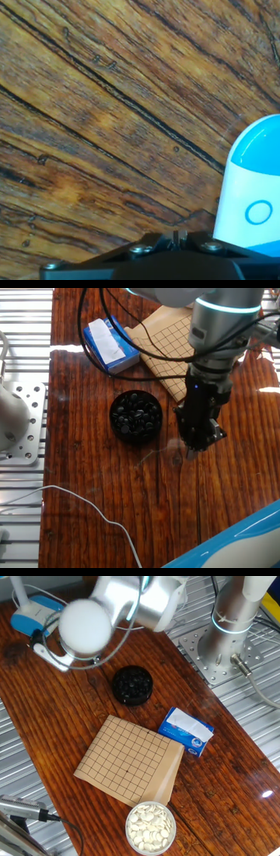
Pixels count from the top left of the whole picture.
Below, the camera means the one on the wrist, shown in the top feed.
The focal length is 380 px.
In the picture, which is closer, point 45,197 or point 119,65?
point 119,65

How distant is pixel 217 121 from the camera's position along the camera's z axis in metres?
0.331

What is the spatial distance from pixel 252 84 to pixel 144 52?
0.344ft

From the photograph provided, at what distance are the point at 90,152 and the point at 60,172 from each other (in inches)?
1.06

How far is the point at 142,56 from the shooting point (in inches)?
11.26

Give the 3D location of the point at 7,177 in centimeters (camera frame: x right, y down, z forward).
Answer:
(-9.5, 2.7, 29.2)

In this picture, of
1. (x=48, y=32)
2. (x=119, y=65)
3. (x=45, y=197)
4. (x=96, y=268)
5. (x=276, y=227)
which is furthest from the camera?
(x=276, y=227)

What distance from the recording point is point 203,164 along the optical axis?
344 millimetres

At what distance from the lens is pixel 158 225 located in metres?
0.355

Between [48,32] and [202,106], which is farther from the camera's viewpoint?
[202,106]

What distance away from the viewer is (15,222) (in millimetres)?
308

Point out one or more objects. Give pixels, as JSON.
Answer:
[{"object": "round ring button", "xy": [258, 212]}]

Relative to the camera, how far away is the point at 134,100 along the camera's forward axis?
298mm

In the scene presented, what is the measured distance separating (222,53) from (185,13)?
4.7 centimetres

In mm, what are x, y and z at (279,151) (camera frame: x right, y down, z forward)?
(124, 10, 332)

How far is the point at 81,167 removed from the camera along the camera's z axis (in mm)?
307

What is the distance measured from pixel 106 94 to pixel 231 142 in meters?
0.127

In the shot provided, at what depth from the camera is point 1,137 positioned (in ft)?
0.914
